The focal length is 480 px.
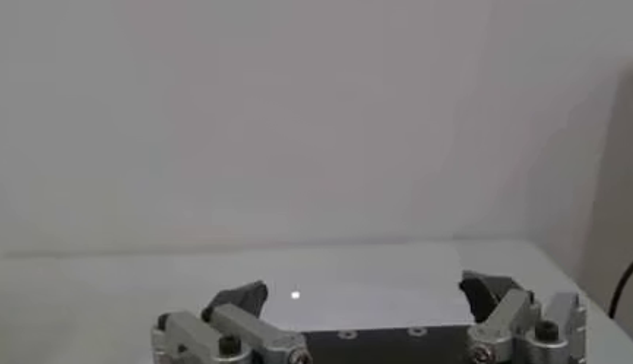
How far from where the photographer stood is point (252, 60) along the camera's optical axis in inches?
21.28

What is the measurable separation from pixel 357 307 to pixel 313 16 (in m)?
0.308

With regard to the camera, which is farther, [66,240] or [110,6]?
[66,240]

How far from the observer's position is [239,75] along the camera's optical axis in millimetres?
546

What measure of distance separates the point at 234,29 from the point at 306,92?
10.4 cm

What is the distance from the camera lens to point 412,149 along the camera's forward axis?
56.9 centimetres

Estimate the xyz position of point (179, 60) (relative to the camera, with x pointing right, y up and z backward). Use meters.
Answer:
(-0.153, 0.136, -0.544)

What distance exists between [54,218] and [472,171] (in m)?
0.520

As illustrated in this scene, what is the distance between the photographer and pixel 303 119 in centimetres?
56.1

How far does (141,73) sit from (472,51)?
0.374m

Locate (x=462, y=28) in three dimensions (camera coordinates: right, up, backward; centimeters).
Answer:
(16.1, 16.9, -52.0)

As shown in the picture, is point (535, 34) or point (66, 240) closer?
point (535, 34)

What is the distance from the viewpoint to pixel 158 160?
584 millimetres

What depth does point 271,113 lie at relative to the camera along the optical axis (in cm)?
56.0

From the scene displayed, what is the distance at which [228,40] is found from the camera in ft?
1.752

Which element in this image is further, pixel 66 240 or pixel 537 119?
pixel 66 240

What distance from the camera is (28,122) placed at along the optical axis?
0.575m

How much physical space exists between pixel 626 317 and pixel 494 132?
0.292 metres

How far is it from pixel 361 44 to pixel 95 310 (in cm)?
39.1

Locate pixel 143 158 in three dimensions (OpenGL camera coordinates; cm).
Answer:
(-20.5, 2.8, -58.4)

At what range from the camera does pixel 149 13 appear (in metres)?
0.528
